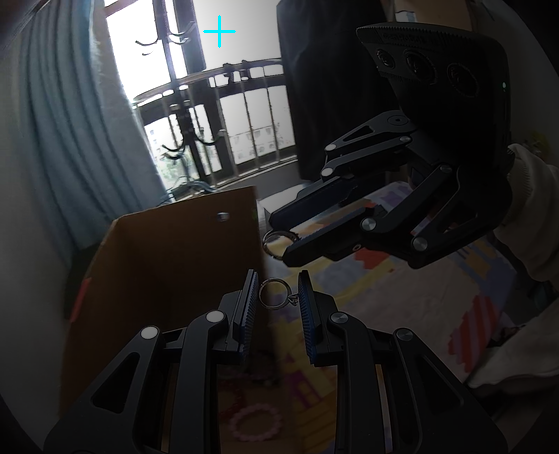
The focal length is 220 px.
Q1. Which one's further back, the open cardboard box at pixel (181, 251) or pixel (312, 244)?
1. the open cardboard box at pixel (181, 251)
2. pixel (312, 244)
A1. 1

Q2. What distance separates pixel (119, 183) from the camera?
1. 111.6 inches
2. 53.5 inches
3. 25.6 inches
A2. 3

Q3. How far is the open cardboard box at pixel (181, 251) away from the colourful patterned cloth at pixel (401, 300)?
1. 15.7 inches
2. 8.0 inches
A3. 1

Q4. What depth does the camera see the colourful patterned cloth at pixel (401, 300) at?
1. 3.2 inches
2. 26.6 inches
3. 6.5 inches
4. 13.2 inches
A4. 4

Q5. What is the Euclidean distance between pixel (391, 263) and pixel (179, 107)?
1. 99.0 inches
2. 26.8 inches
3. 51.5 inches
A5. 2

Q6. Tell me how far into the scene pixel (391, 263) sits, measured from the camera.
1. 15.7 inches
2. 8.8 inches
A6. 1

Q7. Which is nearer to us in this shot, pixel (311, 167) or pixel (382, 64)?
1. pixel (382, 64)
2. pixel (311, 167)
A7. 1

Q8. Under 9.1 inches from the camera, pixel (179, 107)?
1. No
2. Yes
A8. 1

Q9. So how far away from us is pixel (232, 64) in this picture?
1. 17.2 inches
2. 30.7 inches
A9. 2

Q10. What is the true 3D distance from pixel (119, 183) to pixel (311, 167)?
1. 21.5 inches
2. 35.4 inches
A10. 2

